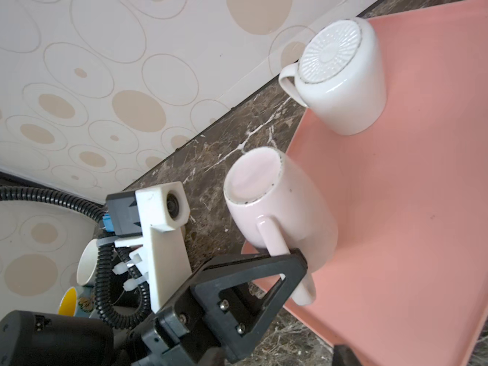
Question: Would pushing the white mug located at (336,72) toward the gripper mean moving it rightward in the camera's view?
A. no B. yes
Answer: A

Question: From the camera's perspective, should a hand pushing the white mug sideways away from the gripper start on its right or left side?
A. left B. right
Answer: A

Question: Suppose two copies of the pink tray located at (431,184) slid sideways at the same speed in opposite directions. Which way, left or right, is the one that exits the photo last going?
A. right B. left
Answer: B

